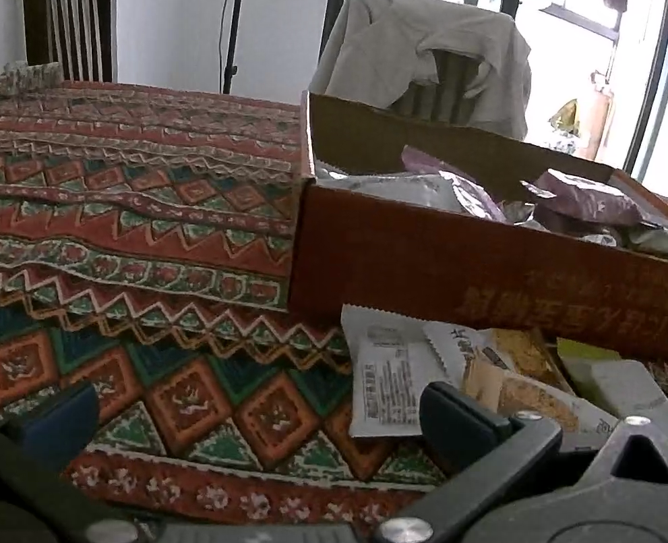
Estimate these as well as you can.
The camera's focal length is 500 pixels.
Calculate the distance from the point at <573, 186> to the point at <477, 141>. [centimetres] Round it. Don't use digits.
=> fifteen centimetres
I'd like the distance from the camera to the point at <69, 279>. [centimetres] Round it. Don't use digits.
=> twenty-four centimetres
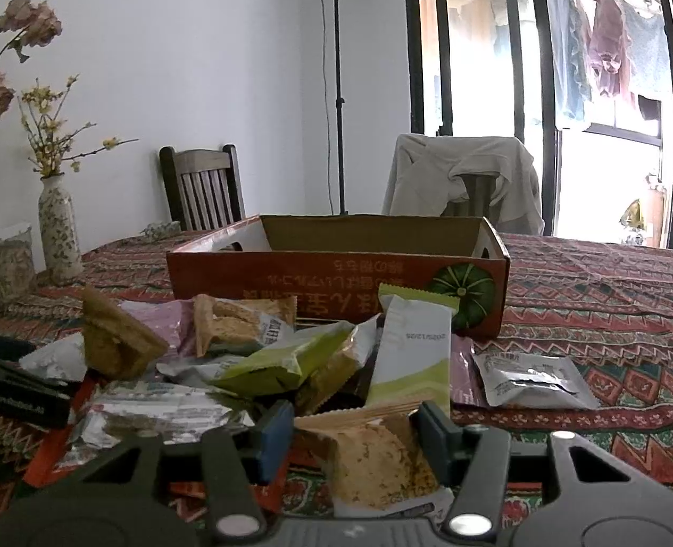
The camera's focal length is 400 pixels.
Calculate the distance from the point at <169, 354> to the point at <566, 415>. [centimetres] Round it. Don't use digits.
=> twenty-seven centimetres
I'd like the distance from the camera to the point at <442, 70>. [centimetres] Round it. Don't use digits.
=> one hundred eighty-eight centimetres
